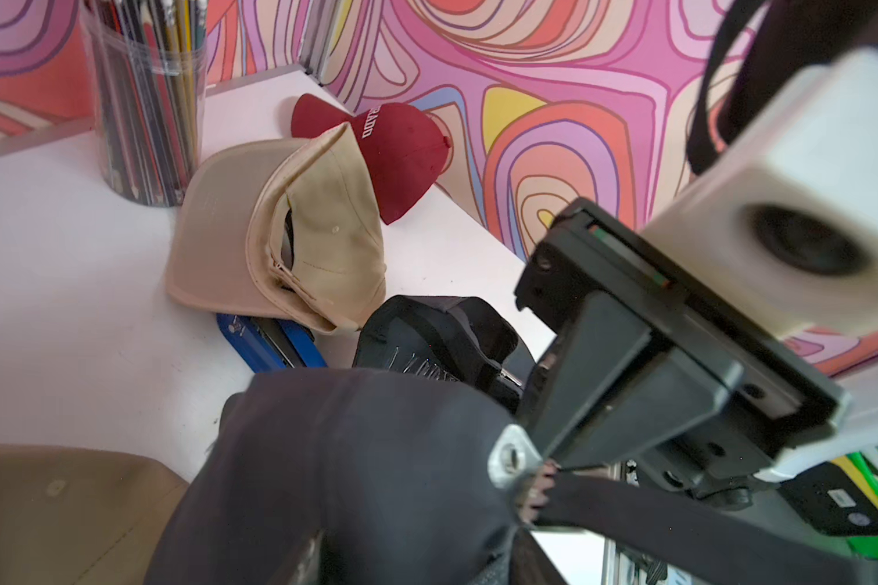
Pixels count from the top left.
Centring the beige cap at pixel column 228, row 273 horizontally in the photo means moving it to the right.
The correct sideways move for the gripper to line up with the pencil tub at pixel column 147, row 53 is to the left.
In image terms, the vertical direction the beige cap at pixel column 228, row 273 must move to reach the pencil tub at pixel column 147, row 53 is up.
